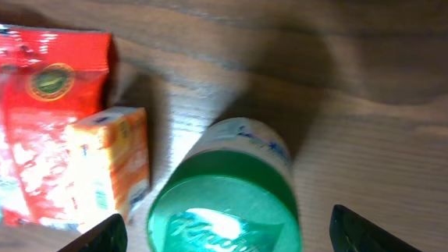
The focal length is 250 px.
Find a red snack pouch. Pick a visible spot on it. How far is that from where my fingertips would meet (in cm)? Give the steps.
Where the fingertips would meet: pixel (221, 232), depth ≈ 9.5 cm
Red snack pouch: pixel (49, 62), depth ≈ 16.9 cm
Forward = object depth − fingertip depth = 16.9 − 9.5 = 7.4 cm
Right of the fingertips ≈ -11.6 cm
Down from the fingertips ≈ -8.7 cm
Straight-line distance = √(forward² + right² + down²) = √(7.4² + (-11.6)² + (-8.7)²) = 16.3 cm
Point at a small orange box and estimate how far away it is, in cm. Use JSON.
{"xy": [107, 136], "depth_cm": 14.0}
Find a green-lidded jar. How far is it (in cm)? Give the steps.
Location: (225, 236)
Edge pixels: (156, 199), (294, 199)
Size in the image = 294 − 156 = 138 px
True size ≈ 6.0 cm
Depth = focal length × true size / size in the image = 250 × 6.0 / 138 = 10.9 cm
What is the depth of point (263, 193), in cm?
10.0
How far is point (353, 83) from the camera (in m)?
0.151
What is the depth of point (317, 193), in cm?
17.9
